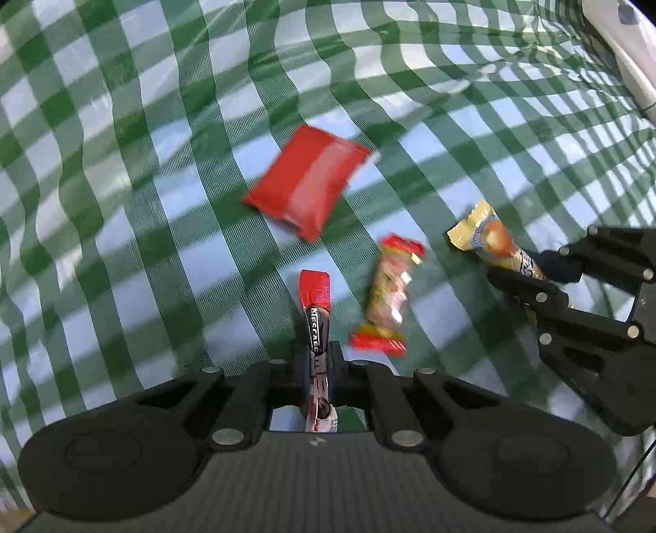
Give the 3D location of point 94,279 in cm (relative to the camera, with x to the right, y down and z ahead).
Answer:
(-15.9, 0.4, 17.3)

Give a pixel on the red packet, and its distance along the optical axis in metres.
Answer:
(308,180), 0.184 metres

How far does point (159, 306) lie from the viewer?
170 millimetres

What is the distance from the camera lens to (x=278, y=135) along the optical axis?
201mm

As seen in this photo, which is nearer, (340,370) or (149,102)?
(340,370)

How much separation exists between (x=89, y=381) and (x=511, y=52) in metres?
0.539

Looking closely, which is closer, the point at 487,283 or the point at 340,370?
the point at 340,370

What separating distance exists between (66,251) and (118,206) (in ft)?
0.193

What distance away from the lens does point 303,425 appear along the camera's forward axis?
15.3 centimetres

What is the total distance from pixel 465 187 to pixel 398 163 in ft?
0.168

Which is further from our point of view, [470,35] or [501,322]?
[470,35]

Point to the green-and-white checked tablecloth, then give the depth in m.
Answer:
[123, 204], 0.182 m

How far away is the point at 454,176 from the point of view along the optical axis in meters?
0.195

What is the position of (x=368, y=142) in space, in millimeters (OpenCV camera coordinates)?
(35, -94, 201)

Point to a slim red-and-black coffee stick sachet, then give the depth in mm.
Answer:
(316, 315), 148 mm

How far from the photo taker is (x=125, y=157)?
0.587 feet

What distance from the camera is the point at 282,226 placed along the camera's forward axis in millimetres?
184

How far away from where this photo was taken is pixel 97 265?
0.175 m

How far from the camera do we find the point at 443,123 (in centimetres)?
20.9

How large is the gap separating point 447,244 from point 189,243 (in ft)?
0.541
